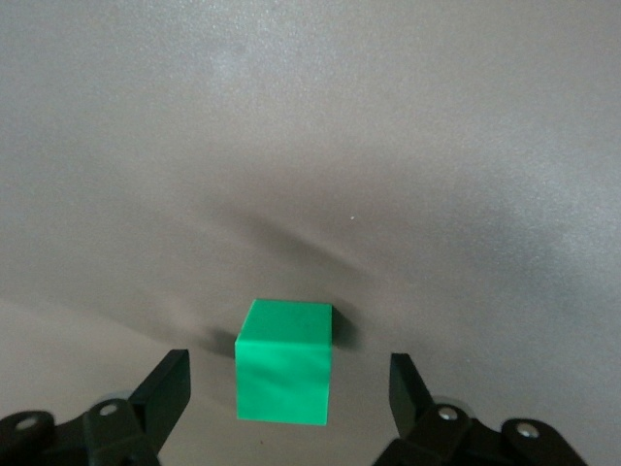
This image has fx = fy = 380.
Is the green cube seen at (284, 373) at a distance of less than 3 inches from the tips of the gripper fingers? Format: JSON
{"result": true}
